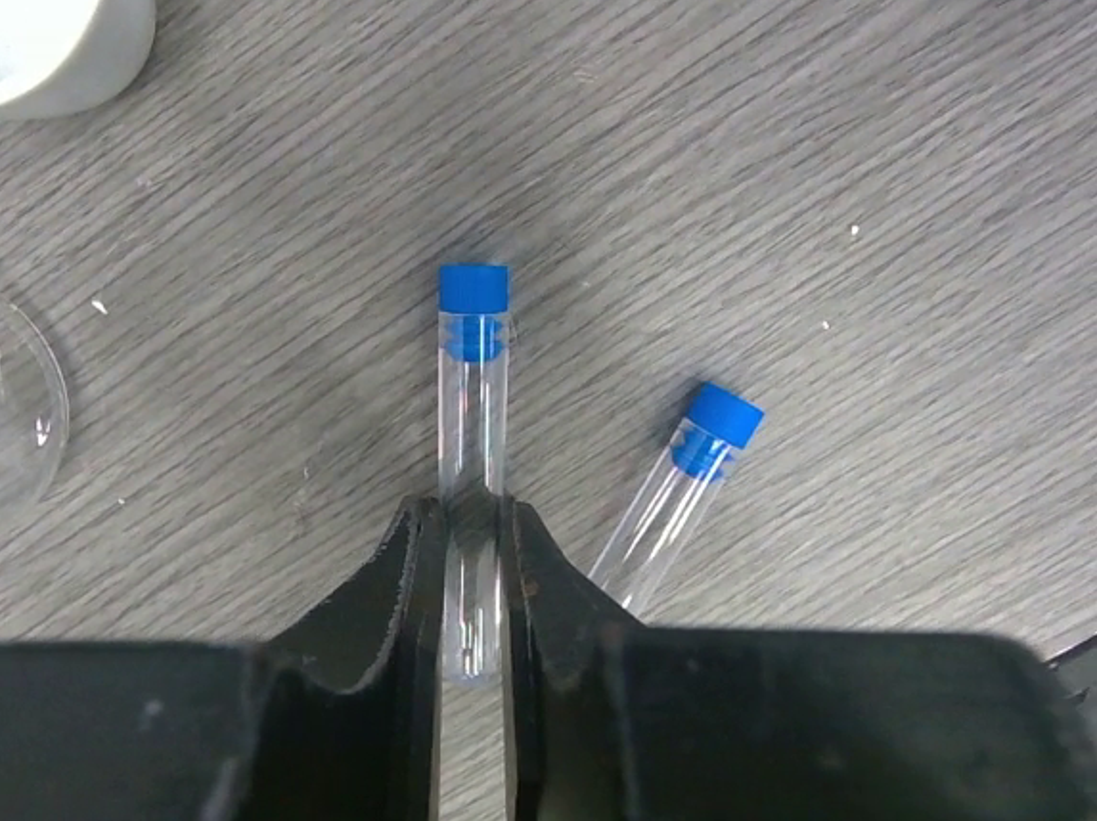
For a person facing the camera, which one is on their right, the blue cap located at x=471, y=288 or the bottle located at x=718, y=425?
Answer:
The blue cap.
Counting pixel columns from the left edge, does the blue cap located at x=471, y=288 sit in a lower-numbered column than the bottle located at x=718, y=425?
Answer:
Yes.
